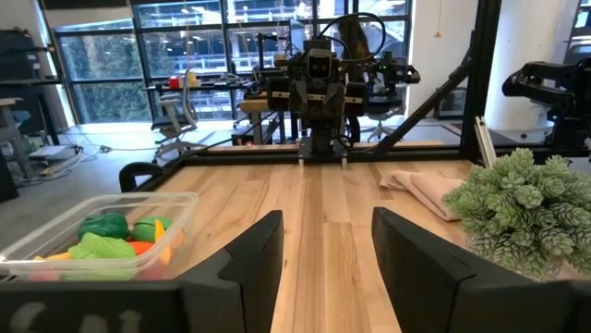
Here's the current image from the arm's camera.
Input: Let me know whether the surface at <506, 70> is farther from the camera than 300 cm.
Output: yes
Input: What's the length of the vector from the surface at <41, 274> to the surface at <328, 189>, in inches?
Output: Somewhere around 17.9 in.
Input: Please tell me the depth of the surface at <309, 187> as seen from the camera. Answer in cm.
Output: I'd say 62.3 cm.
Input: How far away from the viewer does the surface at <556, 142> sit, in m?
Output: Roughly 0.754 m from the viewpoint.
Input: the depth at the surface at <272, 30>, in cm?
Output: 446.1 cm.
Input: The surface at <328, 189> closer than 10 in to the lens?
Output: no
